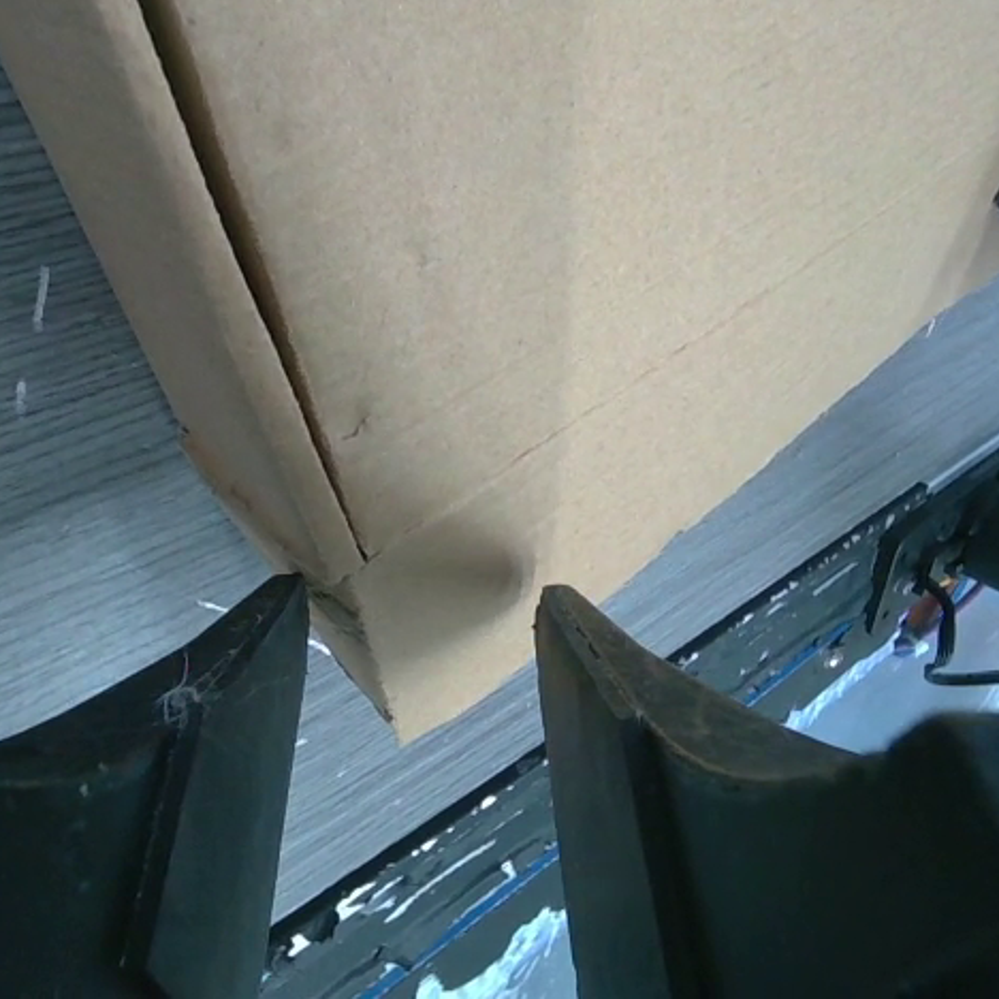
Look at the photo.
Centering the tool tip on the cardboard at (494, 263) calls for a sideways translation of 0.4 inches to the right.
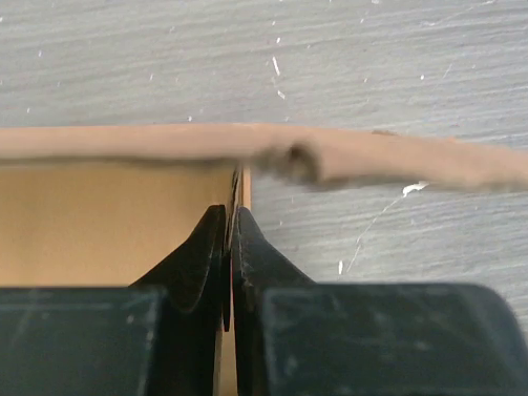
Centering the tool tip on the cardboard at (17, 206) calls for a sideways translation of 6.5 inches to the left.
